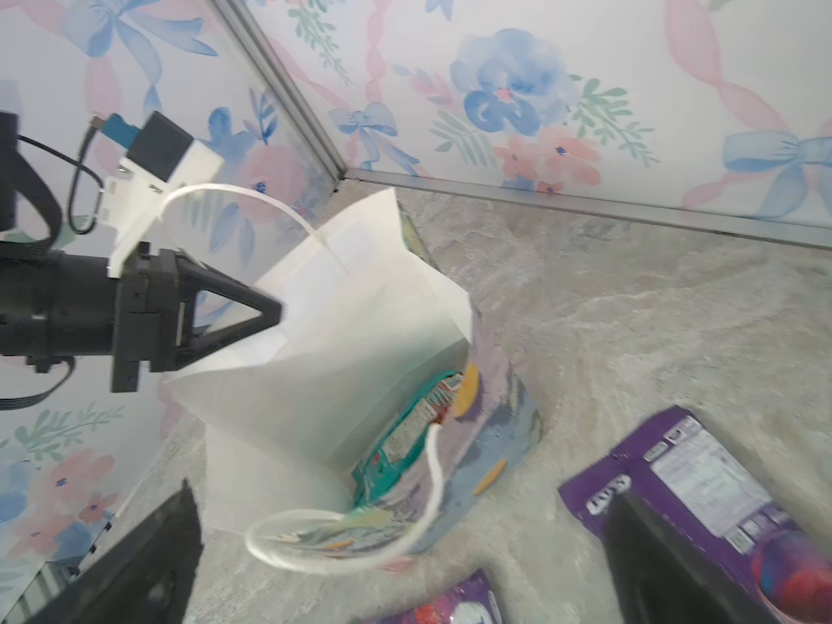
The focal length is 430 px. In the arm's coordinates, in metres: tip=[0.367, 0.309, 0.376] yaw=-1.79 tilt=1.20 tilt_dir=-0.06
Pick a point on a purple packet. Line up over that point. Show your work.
Purple packet: pixel (456, 622)
Going straight down, the gripper lands at: (569, 616)
Error right in the picture ≈ -0.088 m
Error up in the picture ≈ -0.002 m
Picture right, in the arm's axes = (cos(yaw), sin(yaw)) = (cos(-1.79), sin(-1.79)) = (-0.217, -0.976)
Picture up, in the arm's axes = (-sin(yaw), cos(yaw)) = (0.976, -0.217)
Move = error right · picture right + error up · picture up = -0.088 · (-0.217, -0.976) + (-0.002) · (0.976, -0.217) = (0.017, 0.086) m
Goal = tip + move = (0.367, 0.309) + (0.017, 0.086) = (0.384, 0.395) m
Length of the move = √(0.017² + 0.086²) = 0.088 m
Lined up before moving (within 0.02 m)? 0.088 ≥ 0.02, so no
